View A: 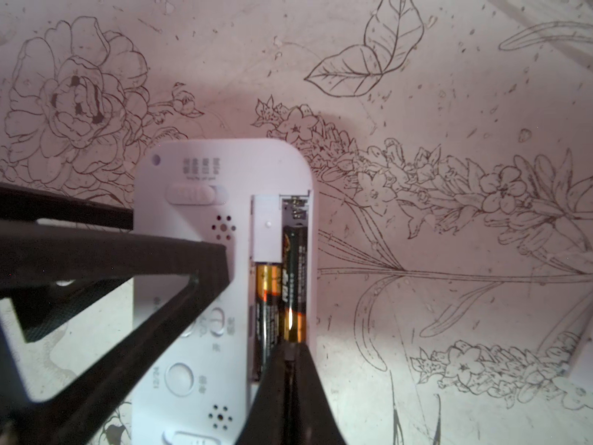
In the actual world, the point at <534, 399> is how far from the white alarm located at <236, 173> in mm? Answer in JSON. {"value_mm": 176}
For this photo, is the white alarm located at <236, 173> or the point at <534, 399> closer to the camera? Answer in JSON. {"value": "white alarm located at <236, 173>"}
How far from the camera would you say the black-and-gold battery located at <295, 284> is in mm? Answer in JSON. {"value_mm": 98}
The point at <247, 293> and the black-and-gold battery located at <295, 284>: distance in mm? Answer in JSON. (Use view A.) {"value_mm": 19}
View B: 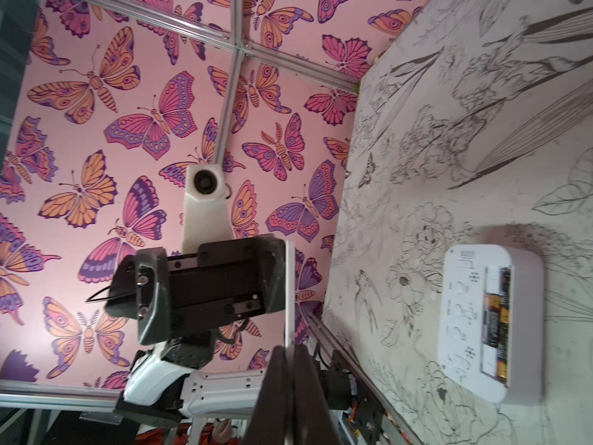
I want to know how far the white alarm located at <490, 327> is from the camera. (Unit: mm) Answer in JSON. {"value_mm": 249}
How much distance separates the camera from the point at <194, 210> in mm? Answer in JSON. {"value_mm": 235}
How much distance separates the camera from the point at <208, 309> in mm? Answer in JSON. {"value_mm": 208}
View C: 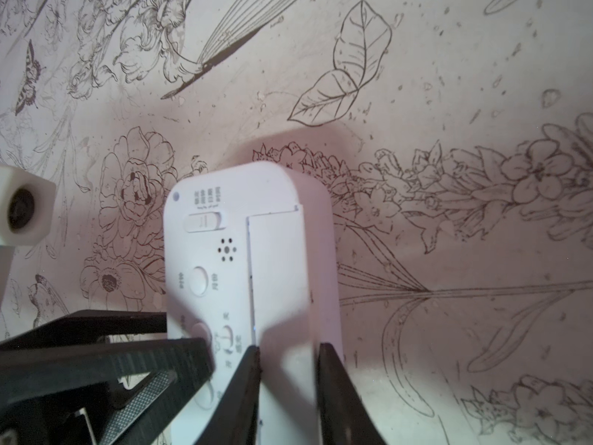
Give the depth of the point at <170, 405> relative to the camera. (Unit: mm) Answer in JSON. {"value_mm": 98}
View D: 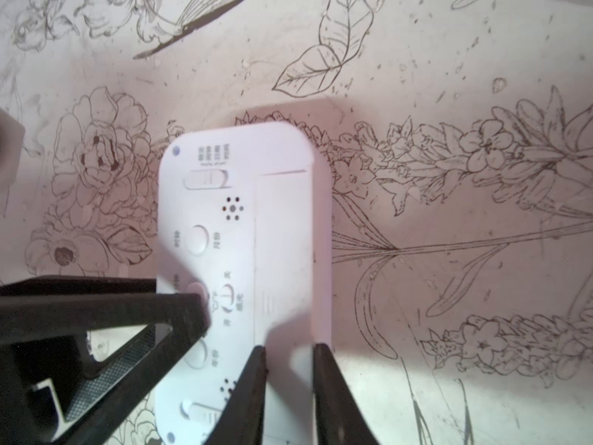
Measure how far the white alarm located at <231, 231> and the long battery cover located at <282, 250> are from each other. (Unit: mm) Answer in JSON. {"value_mm": 23}
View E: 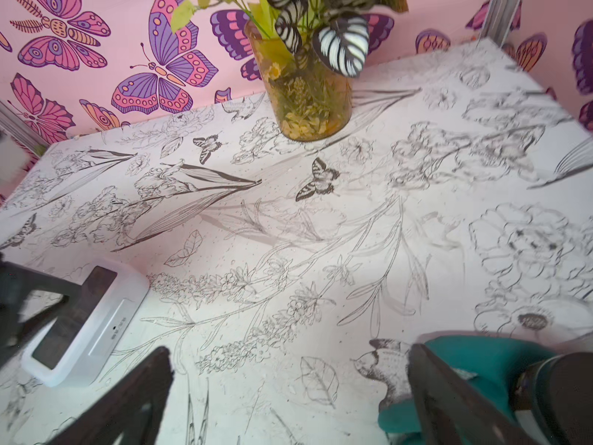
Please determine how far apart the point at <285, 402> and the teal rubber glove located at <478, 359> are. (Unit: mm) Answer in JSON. {"value_mm": 179}
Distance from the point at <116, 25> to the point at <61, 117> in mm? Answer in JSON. {"value_mm": 333}
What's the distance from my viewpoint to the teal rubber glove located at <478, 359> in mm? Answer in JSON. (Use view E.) {"value_mm": 223}
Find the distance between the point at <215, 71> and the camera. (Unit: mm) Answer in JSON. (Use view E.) {"value_mm": 581}
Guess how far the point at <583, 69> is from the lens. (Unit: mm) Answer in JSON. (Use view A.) {"value_mm": 123}
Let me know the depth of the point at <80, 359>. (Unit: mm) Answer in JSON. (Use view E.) {"value_mm": 272}
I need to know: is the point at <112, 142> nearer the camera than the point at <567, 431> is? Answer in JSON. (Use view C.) {"value": false}
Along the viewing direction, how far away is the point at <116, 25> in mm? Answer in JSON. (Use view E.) {"value_mm": 512}
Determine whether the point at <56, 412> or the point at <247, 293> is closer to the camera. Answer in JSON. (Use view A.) {"value": "point at <56, 412>"}
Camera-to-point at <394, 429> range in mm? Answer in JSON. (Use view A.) {"value_mm": 138}
